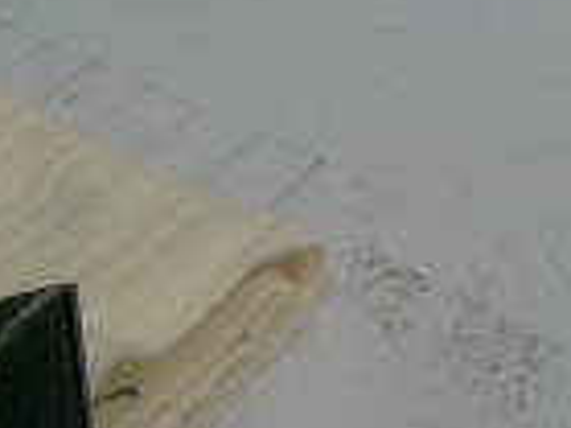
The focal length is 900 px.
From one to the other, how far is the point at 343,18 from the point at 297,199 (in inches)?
3.30

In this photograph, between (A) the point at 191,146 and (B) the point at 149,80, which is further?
(B) the point at 149,80

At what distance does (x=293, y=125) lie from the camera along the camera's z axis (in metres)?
0.241

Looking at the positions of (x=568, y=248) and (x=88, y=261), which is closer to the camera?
(x=88, y=261)

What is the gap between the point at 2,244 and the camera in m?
0.176

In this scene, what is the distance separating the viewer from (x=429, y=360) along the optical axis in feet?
0.593

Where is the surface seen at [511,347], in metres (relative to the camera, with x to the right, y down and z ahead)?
(0.047, 0.028, 0.182)

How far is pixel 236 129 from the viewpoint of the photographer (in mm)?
240

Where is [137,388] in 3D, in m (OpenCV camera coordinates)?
(-0.028, 0.033, 0.170)

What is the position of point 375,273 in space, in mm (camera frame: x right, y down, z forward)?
(21, 14, 199)

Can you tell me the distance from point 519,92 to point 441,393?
107mm

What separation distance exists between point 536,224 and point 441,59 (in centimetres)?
7.2

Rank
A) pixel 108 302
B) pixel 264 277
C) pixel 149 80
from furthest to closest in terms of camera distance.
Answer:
pixel 149 80, pixel 264 277, pixel 108 302

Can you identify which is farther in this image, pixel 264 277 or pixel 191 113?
pixel 191 113

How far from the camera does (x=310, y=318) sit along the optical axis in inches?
7.48

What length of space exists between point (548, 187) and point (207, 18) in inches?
4.73

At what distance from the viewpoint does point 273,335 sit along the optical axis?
186mm

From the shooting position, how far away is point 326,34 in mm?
273

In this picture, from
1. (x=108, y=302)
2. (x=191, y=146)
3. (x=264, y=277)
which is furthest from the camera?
(x=191, y=146)

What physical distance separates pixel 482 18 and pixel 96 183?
0.143 metres

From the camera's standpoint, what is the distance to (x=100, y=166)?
193mm

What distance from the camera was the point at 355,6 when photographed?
28.4cm
